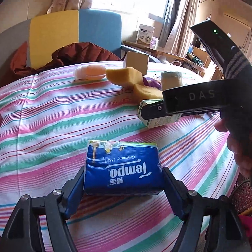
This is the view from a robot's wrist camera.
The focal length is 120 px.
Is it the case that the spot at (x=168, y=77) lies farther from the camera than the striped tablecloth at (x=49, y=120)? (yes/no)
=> yes
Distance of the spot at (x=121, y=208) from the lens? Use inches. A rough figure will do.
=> ~4 in
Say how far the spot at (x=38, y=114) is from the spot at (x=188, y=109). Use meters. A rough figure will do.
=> ~0.22 m
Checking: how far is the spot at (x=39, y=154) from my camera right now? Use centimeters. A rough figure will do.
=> ~12 cm
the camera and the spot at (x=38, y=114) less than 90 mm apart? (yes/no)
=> no
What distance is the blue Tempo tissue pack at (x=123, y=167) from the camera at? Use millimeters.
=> ~98 mm
